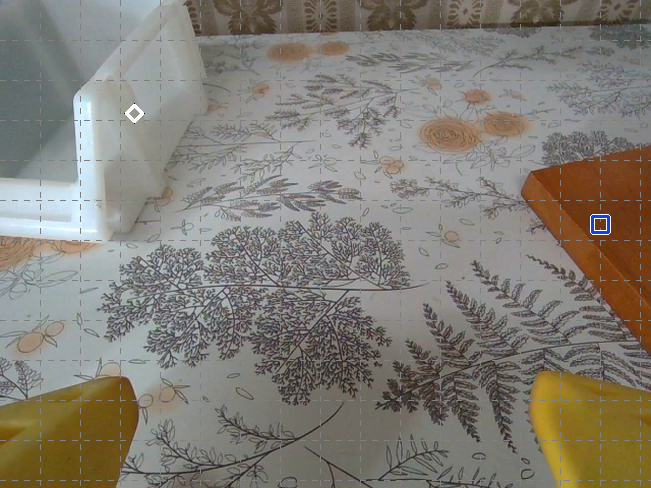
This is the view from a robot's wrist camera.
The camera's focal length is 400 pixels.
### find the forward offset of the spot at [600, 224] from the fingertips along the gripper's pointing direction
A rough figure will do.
11 cm

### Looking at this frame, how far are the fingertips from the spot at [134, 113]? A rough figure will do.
20 cm

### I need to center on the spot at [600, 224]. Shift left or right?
Right

